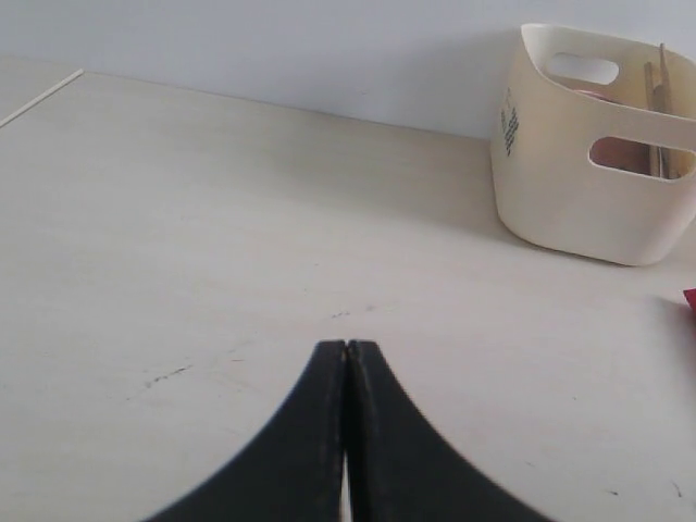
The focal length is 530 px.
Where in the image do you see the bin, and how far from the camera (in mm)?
(593, 143), 414 mm

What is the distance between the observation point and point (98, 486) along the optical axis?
265 millimetres

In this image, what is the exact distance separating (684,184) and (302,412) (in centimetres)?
43.6

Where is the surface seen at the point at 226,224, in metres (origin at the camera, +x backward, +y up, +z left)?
(-0.453, 0.010, 0.101)

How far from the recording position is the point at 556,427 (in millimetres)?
329

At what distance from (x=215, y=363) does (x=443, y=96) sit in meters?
0.45

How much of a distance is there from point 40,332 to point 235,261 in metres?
0.14

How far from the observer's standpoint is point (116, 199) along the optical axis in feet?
1.52

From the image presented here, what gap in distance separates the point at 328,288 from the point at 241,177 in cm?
17.3

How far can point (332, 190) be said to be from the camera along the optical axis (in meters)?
0.52

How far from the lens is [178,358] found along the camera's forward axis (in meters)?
0.33

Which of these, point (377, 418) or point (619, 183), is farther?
point (619, 183)

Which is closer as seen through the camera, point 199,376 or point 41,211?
point 199,376

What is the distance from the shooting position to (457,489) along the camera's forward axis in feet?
0.21

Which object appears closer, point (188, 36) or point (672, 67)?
point (672, 67)

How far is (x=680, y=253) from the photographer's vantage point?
51.4 centimetres

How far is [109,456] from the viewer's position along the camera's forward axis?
0.913 ft

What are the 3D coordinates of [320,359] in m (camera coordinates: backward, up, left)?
(-0.104, -0.024, 0.005)
